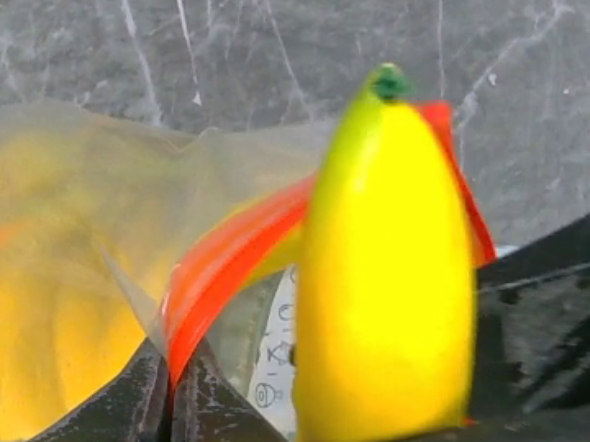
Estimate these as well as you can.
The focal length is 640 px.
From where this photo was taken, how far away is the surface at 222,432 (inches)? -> It's 3 in away.
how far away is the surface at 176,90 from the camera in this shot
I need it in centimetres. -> That's 46 cm.
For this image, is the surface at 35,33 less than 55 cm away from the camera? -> Yes.
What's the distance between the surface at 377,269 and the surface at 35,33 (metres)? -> That's roughly 0.39 m.
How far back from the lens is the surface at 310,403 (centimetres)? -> Close to 12 cm.
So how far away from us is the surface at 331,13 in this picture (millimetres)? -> Estimated at 519 mm.
